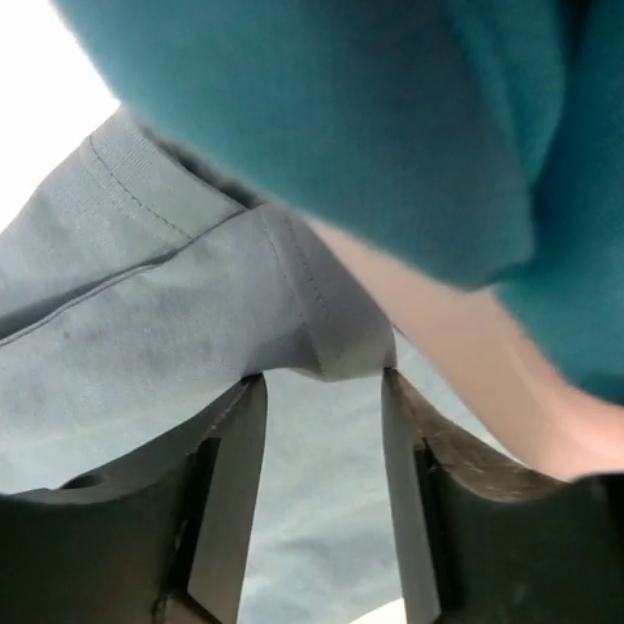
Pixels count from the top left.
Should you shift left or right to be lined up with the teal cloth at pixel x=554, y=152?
right
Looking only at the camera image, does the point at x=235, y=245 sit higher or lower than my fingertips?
higher
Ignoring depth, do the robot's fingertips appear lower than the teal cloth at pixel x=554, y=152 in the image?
yes
